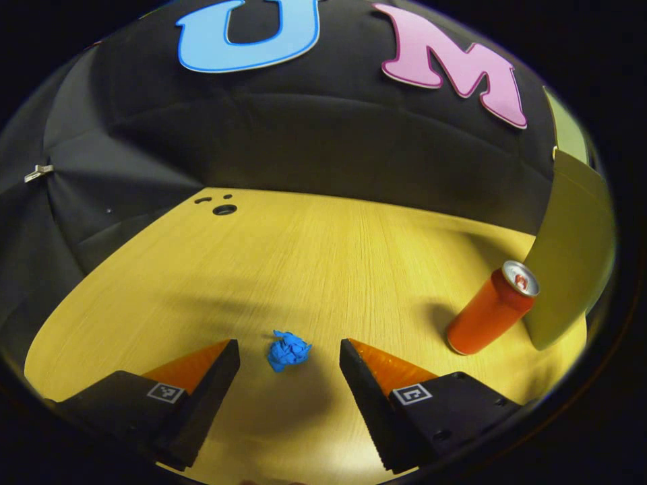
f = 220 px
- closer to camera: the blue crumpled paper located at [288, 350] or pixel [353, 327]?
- The blue crumpled paper located at [288, 350].
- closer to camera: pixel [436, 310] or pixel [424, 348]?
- Pixel [424, 348].
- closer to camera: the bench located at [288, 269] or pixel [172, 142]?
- The bench located at [288, 269].
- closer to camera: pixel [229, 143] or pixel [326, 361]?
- Pixel [326, 361].
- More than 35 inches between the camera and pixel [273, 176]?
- No.
